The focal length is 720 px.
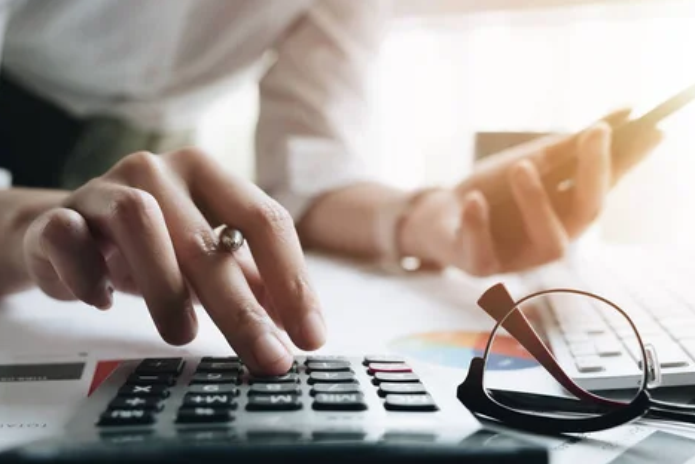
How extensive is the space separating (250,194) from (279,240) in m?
0.03

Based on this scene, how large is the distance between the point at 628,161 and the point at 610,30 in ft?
1.21

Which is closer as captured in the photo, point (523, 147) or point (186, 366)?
point (186, 366)

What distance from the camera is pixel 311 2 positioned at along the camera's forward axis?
2.50ft

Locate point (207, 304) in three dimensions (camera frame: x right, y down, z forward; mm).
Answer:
(-55, 29, 284)

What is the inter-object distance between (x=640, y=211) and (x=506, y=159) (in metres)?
0.31

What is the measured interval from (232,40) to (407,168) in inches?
15.6

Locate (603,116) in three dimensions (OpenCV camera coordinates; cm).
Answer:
(17, -8, 47)

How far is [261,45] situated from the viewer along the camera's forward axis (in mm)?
764

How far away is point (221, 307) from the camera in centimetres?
28

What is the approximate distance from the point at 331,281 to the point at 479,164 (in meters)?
0.18

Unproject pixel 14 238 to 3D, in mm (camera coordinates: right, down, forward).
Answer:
(-183, 4, 397)

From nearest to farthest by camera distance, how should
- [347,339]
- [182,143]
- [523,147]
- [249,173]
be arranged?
1. [347,339]
2. [523,147]
3. [182,143]
4. [249,173]

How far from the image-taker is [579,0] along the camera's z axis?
2.40 feet

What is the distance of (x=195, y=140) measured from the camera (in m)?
0.99

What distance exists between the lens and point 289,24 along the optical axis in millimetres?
774

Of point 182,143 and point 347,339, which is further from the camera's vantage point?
point 182,143

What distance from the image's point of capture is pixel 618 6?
730 mm

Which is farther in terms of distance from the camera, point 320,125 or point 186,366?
point 320,125

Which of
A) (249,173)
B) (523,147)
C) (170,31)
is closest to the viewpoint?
(523,147)

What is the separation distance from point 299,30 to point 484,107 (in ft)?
0.88

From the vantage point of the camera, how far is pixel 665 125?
45 centimetres

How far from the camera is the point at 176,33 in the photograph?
69 cm
